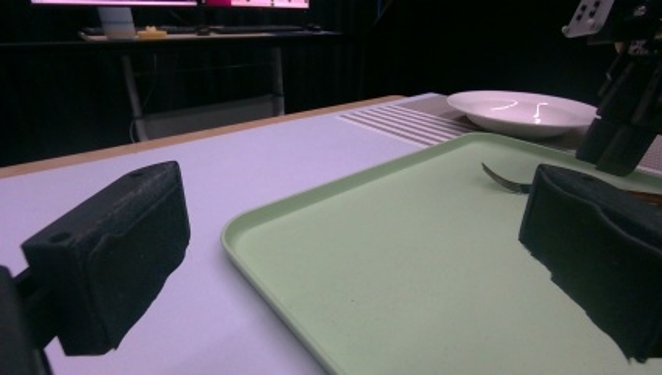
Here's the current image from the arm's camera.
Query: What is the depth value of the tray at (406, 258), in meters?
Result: About 0.24 m
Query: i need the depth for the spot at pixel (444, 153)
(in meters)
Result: About 0.41 m
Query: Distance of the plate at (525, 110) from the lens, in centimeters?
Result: About 55 cm
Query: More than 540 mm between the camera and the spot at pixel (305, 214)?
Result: No
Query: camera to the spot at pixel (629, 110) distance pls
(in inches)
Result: About 12 in
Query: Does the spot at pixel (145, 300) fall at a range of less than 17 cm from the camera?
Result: Yes
